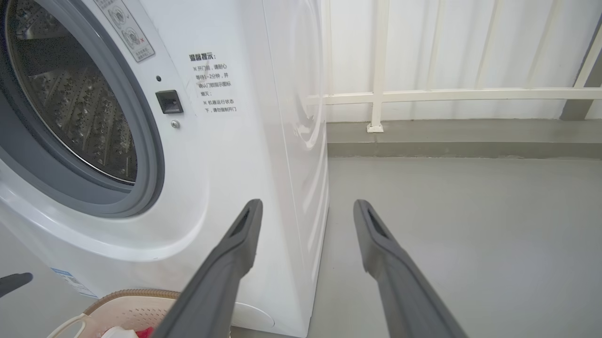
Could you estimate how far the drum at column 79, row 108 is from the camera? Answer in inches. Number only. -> 21.1
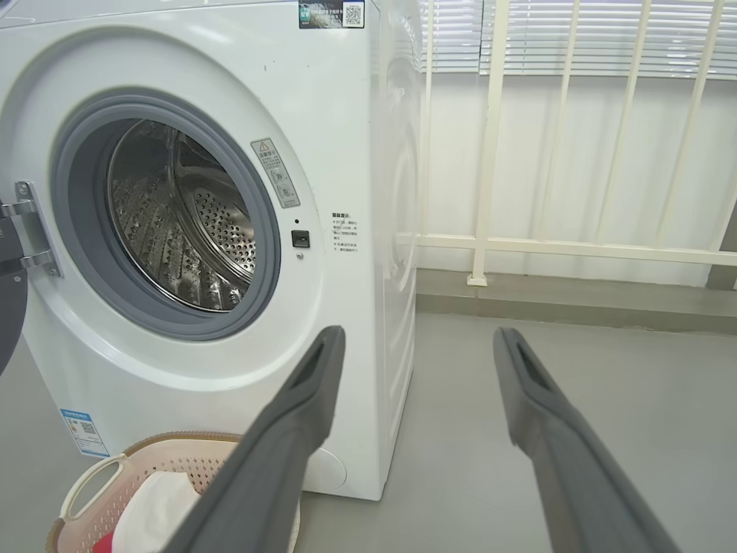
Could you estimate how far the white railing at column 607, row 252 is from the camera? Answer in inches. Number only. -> 51.0
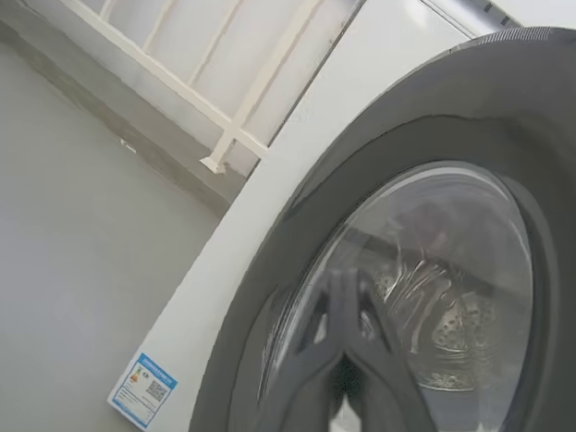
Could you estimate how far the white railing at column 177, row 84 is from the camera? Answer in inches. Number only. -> 65.8
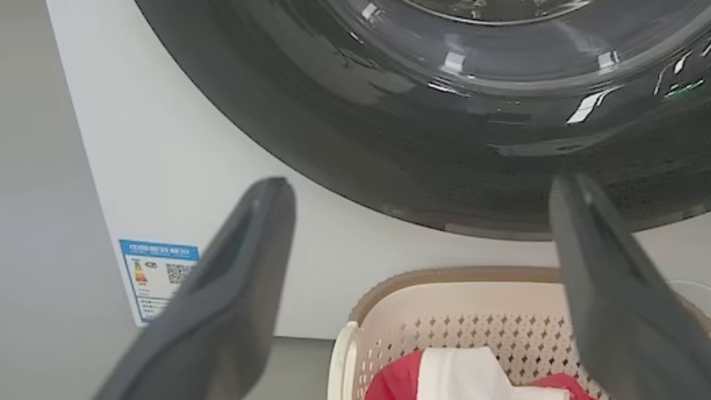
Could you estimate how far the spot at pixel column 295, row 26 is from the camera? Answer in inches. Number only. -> 17.0
